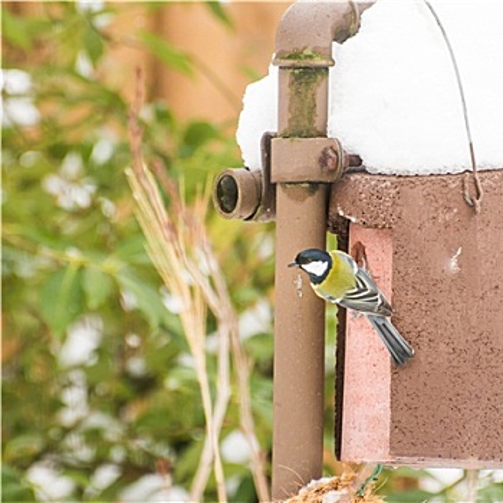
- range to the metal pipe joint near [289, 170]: 1.68 m
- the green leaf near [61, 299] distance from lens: 2.47 m
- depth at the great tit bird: 1.62 m
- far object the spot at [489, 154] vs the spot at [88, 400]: the spot at [88, 400]
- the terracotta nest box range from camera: 1.69 m
